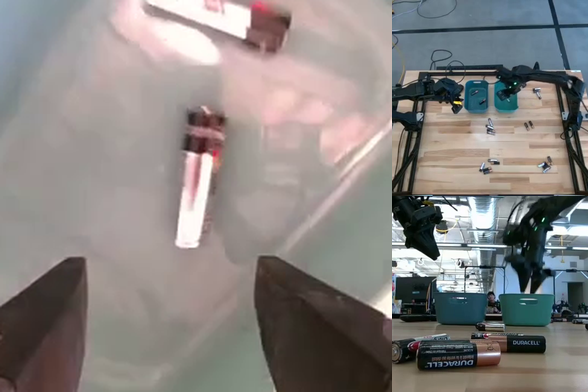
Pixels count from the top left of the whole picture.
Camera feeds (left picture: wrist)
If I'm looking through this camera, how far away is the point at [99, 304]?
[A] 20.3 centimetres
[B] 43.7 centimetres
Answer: A
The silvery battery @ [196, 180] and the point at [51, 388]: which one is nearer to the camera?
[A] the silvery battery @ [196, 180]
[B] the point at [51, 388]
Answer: B
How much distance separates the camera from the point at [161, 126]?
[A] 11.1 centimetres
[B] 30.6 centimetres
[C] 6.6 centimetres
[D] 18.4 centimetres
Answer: D
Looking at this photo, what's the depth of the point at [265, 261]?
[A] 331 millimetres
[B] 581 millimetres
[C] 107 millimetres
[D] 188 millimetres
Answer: C
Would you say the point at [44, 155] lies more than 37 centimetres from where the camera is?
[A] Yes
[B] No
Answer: B
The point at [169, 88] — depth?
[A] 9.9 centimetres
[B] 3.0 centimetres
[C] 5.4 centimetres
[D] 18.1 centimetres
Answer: D
